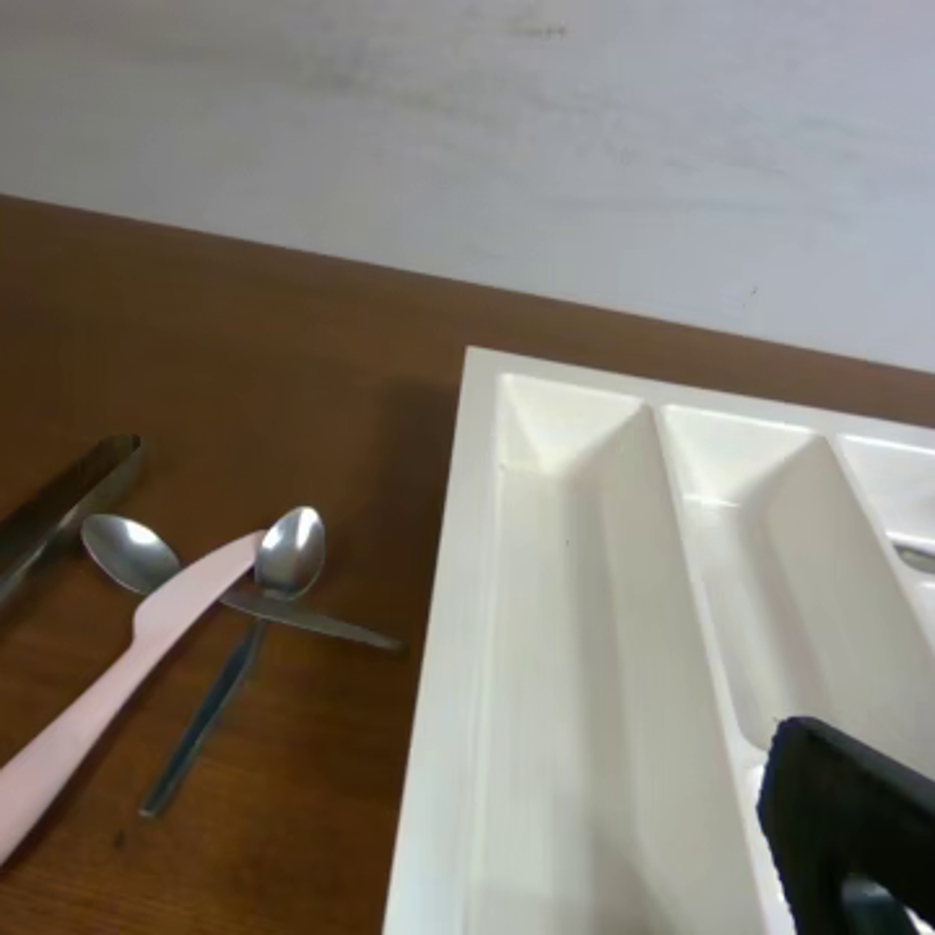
Query: To slide the pink knife at (14, 796) toward the centre of the photo, which side of it should you push on, left or right?
Result: left
Query: In image coordinates where x increases rightward, what sign, negative or positive, does the horizontal displacement from the spoon at (292, 546) to the pink knife at (14, 796) have?
Result: negative
Query: Would the NumPy slice img[:, :img.shape[1] // 2] include the spoon at (292, 546)?
Result: yes
Query: If you cropped rows off the top of the photo one at a time, which of the pink knife at (14, 796) or the spoon at (292, 546) would disappear first?
Result: the spoon
